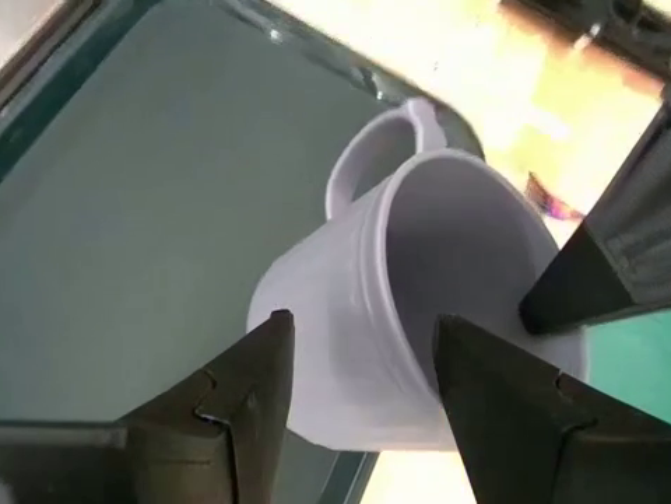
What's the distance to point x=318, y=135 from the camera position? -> 39.2 cm.
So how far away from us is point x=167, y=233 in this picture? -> 33.6 cm.
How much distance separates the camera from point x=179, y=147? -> 35.7 cm.
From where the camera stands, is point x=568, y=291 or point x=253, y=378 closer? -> Point x=253, y=378.
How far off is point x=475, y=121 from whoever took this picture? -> 44.5 cm.
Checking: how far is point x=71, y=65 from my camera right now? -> 33.7 cm.
